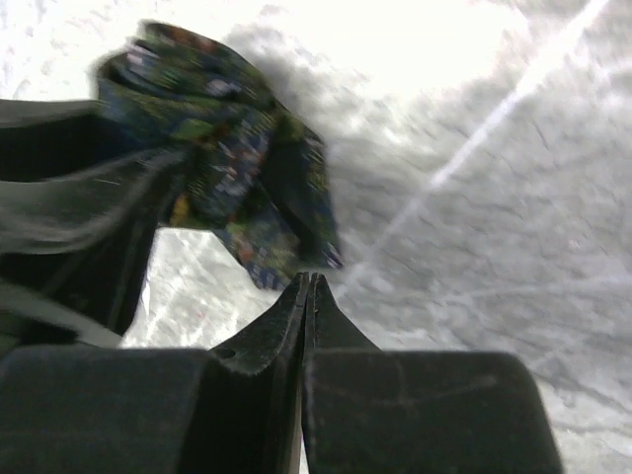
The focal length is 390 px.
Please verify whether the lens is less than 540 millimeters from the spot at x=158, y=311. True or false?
true

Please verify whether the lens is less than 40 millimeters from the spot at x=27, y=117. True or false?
false

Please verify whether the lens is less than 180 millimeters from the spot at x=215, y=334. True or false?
false

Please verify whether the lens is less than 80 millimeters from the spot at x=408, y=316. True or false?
false

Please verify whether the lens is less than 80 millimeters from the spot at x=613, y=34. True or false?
false

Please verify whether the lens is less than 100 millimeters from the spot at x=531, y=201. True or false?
false

